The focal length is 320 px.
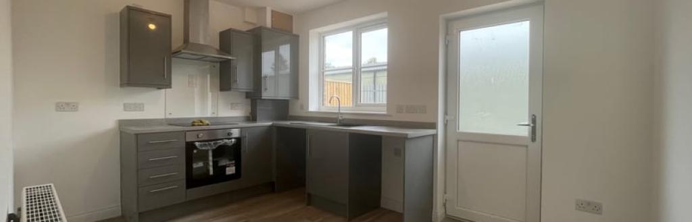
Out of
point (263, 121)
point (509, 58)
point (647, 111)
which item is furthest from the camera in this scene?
point (263, 121)

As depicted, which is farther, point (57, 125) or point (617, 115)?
point (57, 125)

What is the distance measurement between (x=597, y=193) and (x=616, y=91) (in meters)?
0.74

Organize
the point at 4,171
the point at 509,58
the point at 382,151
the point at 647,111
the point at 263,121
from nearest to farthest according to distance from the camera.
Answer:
the point at 4,171 → the point at 647,111 → the point at 509,58 → the point at 382,151 → the point at 263,121

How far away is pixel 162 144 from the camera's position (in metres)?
2.94

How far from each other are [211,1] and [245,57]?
0.77 meters

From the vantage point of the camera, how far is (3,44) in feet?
4.13

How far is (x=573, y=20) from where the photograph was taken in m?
2.37

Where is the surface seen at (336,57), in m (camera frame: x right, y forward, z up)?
(-0.13, 4.27, 0.71)

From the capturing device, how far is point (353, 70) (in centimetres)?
396

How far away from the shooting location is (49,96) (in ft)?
9.03

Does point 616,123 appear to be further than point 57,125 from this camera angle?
No

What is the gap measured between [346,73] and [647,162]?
293 centimetres

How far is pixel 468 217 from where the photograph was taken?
9.90 ft

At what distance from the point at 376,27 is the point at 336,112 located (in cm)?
114

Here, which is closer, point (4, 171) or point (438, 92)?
point (4, 171)

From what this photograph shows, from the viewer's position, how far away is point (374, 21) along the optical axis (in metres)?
3.72

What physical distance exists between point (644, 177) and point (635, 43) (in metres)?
0.89

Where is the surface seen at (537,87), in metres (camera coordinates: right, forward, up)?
(1.55, 2.59, 0.19)

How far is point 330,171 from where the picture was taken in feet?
10.6

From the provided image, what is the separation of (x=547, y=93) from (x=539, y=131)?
12.7 inches

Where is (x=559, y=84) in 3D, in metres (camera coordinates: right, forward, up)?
(1.62, 2.44, 0.21)

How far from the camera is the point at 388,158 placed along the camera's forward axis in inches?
137
